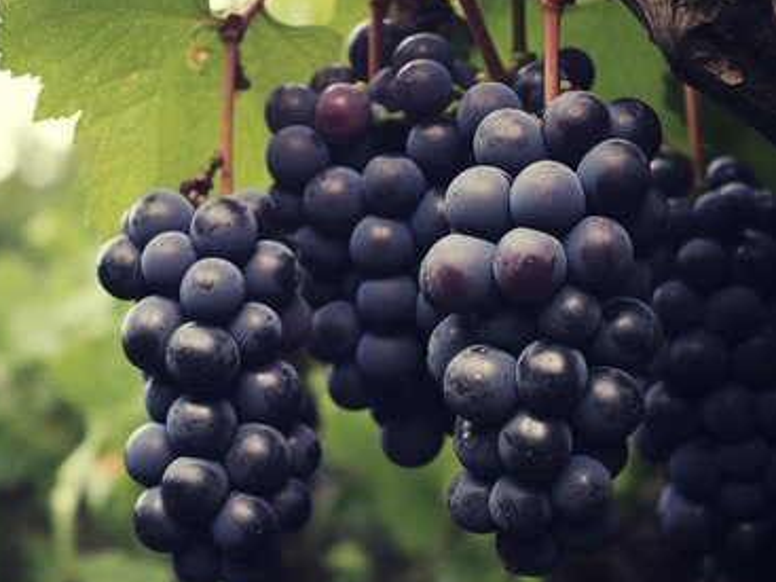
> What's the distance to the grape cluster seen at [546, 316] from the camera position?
Estimated at 358 mm.
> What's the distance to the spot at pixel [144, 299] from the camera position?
Estimated at 404 mm.
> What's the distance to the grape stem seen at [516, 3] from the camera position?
Estimated at 421 mm.
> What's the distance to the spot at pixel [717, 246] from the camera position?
Estimated at 445 mm.
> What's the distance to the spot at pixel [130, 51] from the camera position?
Estimated at 462 mm.
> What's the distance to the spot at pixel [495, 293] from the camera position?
Estimated at 362 mm.
